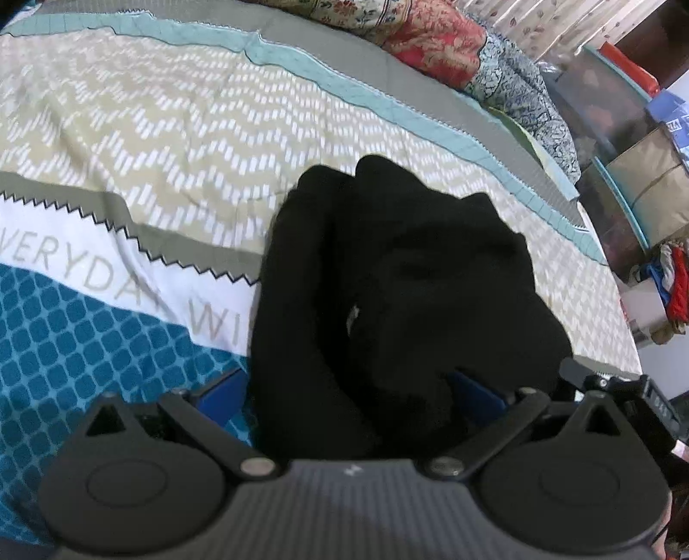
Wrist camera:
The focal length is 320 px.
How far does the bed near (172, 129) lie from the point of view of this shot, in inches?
The bed near (172, 129) is at a depth of 6.8 inches.
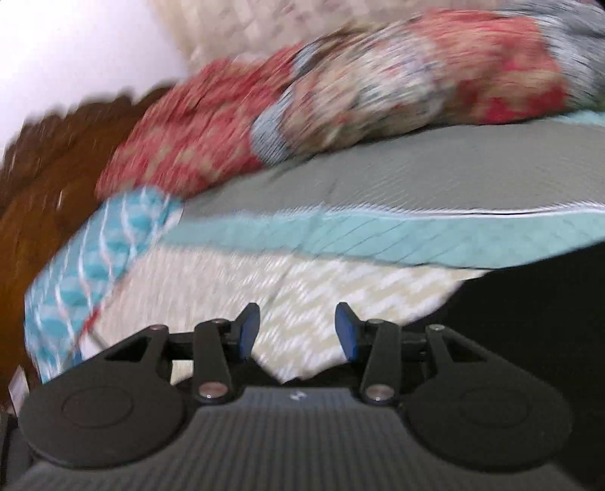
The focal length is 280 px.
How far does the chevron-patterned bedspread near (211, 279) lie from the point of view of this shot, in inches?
The chevron-patterned bedspread near (211, 279) is at a depth of 15.4 inches.
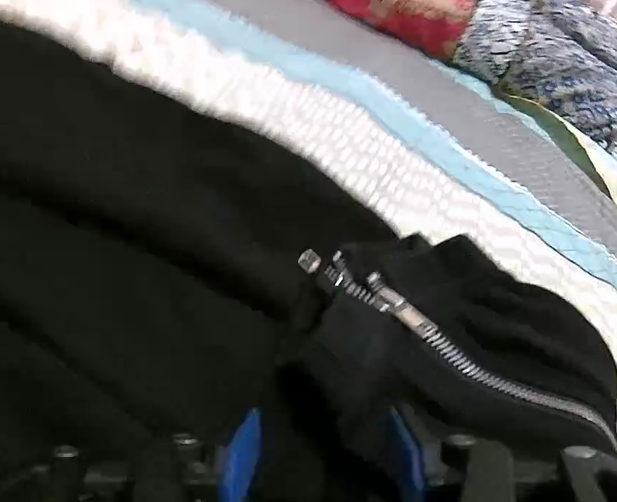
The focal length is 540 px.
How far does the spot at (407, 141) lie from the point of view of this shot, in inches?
The spot at (407, 141) is at a depth of 18.5 inches.
